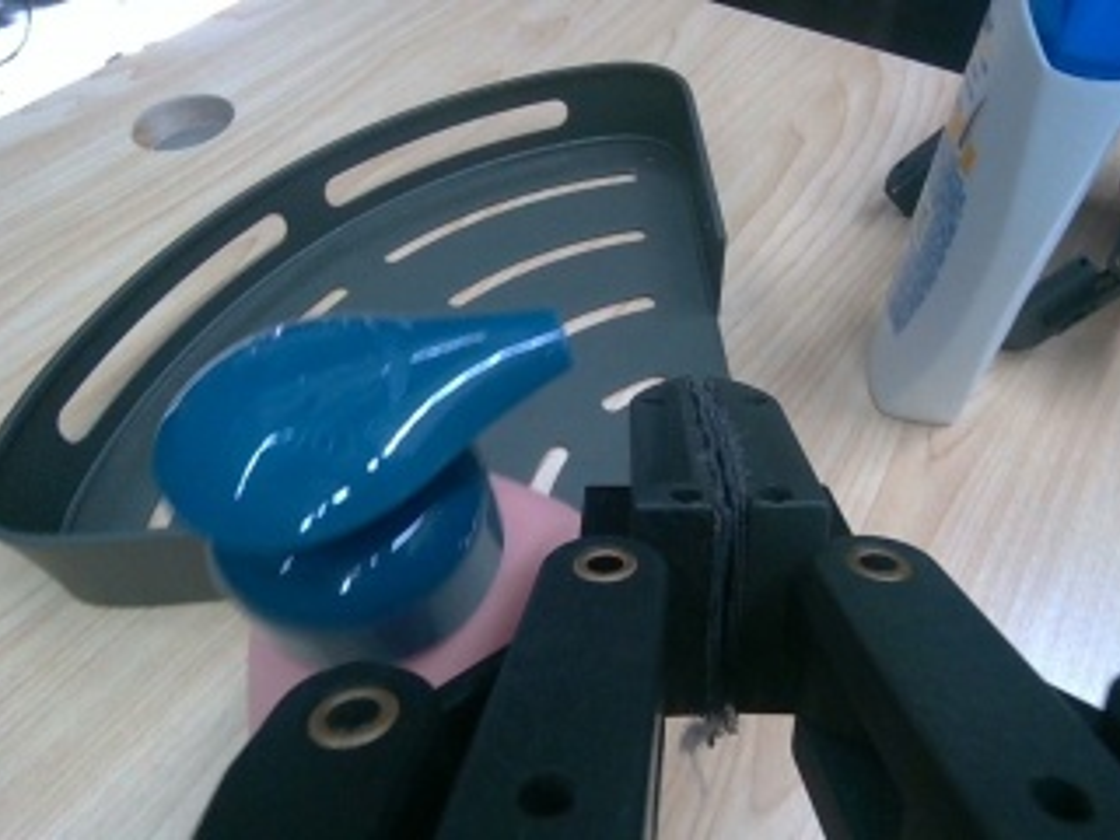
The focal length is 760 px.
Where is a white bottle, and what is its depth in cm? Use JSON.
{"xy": [1065, 54], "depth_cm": 16.1}
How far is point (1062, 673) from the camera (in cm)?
21.3
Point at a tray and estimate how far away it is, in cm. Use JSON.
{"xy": [558, 218], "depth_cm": 33.1}
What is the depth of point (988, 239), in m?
0.196
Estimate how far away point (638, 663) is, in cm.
6.2
